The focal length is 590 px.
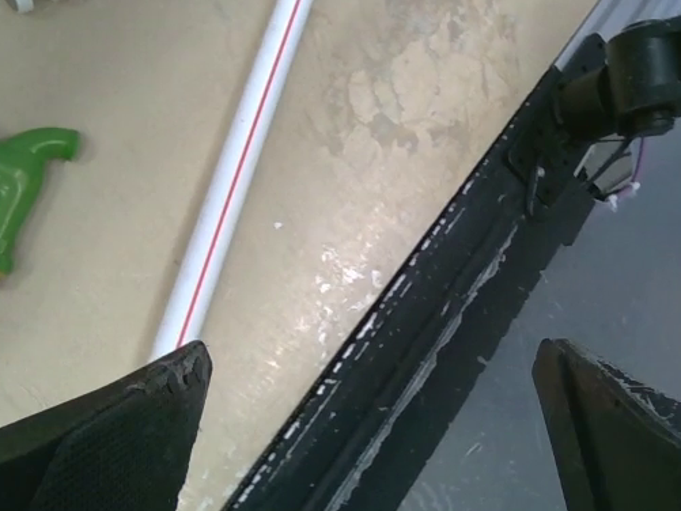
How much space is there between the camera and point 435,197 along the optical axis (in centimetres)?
49.3

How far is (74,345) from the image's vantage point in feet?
1.245

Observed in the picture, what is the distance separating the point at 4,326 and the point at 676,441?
37.7 cm

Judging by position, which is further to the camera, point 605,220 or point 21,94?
point 605,220

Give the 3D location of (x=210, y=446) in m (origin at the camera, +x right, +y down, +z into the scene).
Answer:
(-0.086, 0.128, 0.404)

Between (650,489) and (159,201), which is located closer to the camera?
(650,489)

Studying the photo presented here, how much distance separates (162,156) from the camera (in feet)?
1.344

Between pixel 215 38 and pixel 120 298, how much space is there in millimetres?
194

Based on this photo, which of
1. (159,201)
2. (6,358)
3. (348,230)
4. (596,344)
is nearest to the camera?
(6,358)

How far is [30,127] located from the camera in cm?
38.1

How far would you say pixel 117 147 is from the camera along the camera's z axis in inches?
15.75

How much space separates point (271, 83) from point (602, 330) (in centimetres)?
38.6

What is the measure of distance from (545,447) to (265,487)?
0.255 metres

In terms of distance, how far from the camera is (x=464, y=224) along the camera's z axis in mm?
499

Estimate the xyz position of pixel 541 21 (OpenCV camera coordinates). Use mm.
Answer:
(203, -236, 564)

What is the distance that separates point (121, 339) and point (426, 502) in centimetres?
25.8

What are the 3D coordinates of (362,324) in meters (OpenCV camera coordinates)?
(0.018, 0.053, 0.456)

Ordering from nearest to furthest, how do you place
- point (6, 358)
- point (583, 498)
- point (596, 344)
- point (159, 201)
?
point (583, 498), point (6, 358), point (159, 201), point (596, 344)

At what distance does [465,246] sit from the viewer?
496mm

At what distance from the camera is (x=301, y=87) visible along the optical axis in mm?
453

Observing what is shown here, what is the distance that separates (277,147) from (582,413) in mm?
360

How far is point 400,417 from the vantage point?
1.491 ft

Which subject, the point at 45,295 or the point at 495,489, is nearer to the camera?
the point at 45,295
